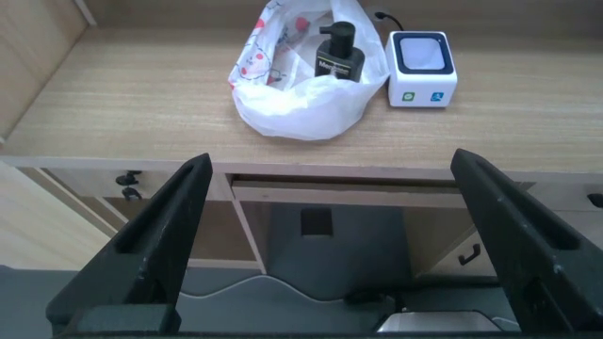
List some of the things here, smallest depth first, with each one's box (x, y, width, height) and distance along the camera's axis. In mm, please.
1. black pump bottle: [315, 22, 50, 60]; 420 mm
2. white plastic bag: [229, 0, 160, 140]; 432 mm
3. white cube device: [385, 31, 72, 76]; 477 mm

